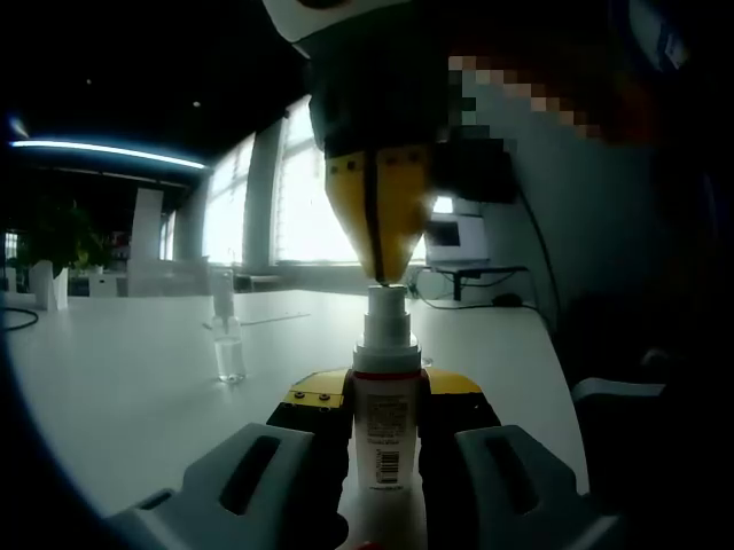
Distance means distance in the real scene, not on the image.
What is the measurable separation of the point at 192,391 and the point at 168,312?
1.755ft

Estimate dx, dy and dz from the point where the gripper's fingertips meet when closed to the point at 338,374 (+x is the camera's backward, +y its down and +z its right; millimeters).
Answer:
(26, -4, -8)

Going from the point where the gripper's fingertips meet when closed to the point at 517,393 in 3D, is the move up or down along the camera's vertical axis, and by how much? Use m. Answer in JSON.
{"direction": "down", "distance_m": 0.072}

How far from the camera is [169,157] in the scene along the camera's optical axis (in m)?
2.579

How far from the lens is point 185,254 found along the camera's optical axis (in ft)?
12.402

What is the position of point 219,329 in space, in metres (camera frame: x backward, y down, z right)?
(-0.219, 0.066, -0.152)

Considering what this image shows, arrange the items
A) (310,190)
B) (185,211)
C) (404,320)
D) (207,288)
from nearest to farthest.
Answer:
(404,320) < (207,288) < (310,190) < (185,211)

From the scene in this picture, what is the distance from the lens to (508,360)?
262mm

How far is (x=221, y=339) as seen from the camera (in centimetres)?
21.7

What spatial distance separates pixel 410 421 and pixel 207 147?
4042 millimetres

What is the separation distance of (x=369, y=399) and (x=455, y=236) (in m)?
1.065

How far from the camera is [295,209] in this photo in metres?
2.119

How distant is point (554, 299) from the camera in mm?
796

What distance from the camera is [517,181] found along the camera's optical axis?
91.2 cm

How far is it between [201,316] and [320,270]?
4.525 ft

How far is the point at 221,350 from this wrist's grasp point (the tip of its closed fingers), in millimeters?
178

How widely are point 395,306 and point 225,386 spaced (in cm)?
22.3

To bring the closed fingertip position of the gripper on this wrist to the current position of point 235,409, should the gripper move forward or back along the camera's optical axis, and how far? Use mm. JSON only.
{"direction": "forward", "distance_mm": 41}

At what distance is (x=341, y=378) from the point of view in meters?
0.095

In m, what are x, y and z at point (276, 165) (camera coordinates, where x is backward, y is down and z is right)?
(-2.297, -1.058, -0.916)

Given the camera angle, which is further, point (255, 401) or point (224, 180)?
point (224, 180)

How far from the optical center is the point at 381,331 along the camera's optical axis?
9.4 centimetres

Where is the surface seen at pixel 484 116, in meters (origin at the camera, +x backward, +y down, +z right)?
(-1.000, -0.796, 0.637)

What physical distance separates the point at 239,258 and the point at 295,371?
277.2 cm

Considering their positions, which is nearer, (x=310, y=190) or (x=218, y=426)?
(x=218, y=426)

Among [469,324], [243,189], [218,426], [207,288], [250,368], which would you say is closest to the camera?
[218,426]

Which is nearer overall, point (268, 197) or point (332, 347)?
point (332, 347)
